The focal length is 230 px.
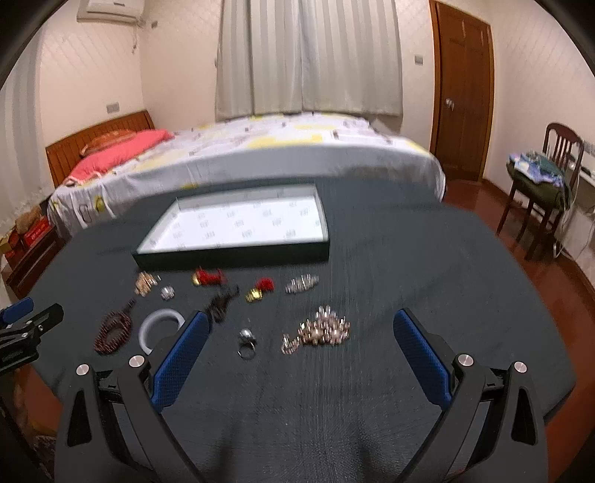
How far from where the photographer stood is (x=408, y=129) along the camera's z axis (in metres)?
1.780

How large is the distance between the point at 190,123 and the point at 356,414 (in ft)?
8.055

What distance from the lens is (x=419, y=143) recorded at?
1.857m

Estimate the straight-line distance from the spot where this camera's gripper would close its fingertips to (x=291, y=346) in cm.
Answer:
11.3

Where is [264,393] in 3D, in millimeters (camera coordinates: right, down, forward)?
(-34, 135, 180)

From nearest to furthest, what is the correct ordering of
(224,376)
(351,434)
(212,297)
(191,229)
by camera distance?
(351,434) → (224,376) → (212,297) → (191,229)

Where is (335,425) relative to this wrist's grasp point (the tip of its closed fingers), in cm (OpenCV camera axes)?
(2.9, 11.6, 2.2)

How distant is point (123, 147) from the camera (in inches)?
41.80

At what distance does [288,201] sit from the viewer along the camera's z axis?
0.479m

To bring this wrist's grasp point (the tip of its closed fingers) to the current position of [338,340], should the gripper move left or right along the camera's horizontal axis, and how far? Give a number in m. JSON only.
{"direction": "right", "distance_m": 0.038}

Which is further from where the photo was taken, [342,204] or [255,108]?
[255,108]

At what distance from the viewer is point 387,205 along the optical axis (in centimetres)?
45.3

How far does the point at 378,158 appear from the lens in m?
0.624

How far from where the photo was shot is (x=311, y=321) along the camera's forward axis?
24.2 centimetres

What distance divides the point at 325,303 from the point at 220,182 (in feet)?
1.893

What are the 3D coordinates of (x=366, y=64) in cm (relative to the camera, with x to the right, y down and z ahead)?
(54.9, -156.1, 138.9)

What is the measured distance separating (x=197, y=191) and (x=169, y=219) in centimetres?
23.0

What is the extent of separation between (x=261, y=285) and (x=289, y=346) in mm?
91

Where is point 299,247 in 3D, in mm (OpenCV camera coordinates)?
(-1, -2, 311)

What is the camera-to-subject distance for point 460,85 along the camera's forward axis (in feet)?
4.449

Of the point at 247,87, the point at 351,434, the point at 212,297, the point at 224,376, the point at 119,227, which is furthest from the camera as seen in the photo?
the point at 247,87

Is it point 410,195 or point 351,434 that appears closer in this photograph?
point 351,434

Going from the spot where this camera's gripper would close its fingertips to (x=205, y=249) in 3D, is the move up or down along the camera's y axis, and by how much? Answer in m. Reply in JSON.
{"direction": "up", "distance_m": 0.036}

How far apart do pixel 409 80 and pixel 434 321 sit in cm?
220.9

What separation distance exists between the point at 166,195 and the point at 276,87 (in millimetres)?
1541

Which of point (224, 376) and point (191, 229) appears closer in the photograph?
point (224, 376)

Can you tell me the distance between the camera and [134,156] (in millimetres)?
1111
